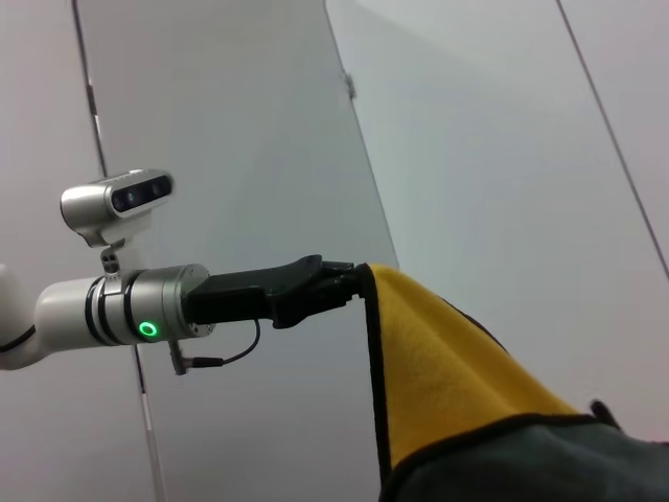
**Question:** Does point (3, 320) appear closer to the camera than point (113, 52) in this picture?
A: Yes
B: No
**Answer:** A

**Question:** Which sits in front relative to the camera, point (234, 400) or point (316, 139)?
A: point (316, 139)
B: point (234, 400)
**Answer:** B

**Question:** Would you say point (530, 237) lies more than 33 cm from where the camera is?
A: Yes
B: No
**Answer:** A

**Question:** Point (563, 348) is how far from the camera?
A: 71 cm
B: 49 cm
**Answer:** A

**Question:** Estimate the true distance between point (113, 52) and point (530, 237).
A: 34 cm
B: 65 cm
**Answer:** B

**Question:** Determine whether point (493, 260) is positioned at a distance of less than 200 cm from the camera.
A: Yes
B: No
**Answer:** A

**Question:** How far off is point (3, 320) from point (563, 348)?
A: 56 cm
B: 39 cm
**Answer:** A

